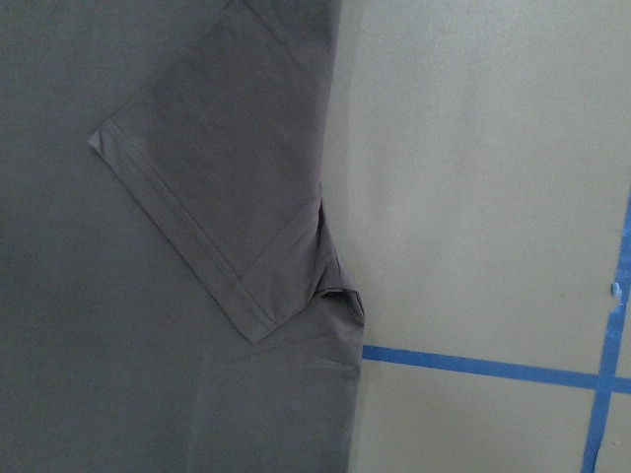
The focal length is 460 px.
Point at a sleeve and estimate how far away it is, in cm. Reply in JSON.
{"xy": [213, 148], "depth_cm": 29.7}
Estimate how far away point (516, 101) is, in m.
0.28
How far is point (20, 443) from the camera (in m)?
0.33
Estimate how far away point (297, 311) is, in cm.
29.8
